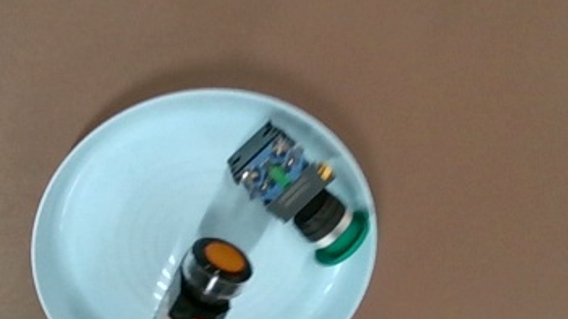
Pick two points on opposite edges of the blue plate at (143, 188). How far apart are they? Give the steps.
Real size ≈ 18.3 cm
Edges: (33, 243), (376, 243)
Apparent size = 376 − 33 = 343 px
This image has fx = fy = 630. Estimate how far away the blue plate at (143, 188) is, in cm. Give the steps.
Depth = focal length × real size / apparent size = 630 × 18.3 / 343 = 33.6 cm
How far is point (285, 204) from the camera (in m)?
0.322
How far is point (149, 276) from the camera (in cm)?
35.7
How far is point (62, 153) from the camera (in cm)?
32.3
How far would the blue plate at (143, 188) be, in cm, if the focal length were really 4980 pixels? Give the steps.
Depth = focal length × real size / apparent size = 4980 × 18.3 / 343 = 265.7 cm
